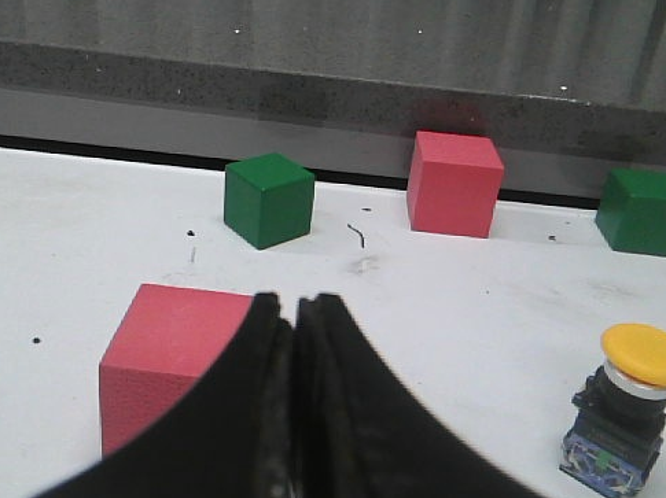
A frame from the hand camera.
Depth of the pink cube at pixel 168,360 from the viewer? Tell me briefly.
About 28.2 cm from the camera.

